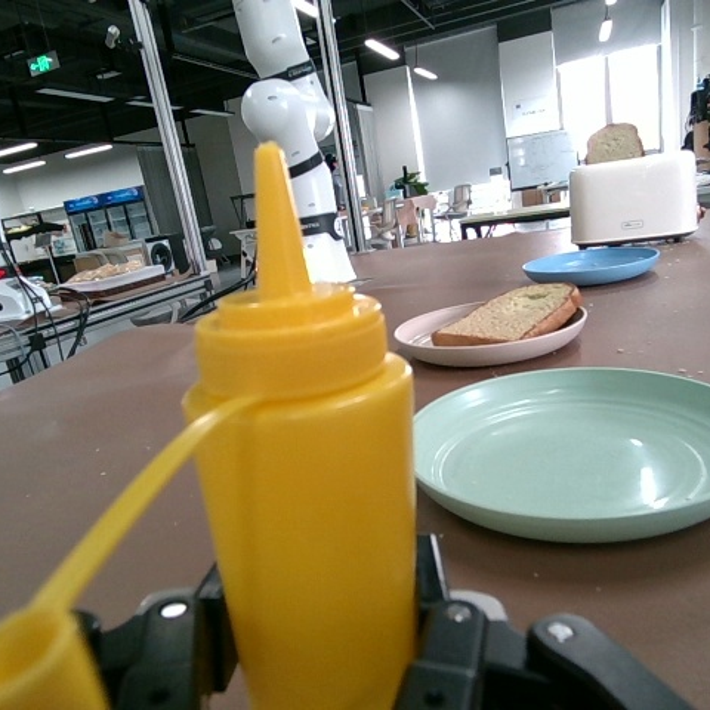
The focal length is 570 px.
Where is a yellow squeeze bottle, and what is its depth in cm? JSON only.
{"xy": [306, 474], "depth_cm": 9.7}
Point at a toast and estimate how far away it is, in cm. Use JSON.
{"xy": [537, 309], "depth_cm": 58.3}
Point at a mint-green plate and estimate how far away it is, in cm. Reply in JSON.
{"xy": [576, 454], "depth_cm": 34.1}
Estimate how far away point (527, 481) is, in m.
0.32
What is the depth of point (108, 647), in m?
0.11
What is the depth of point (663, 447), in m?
0.33
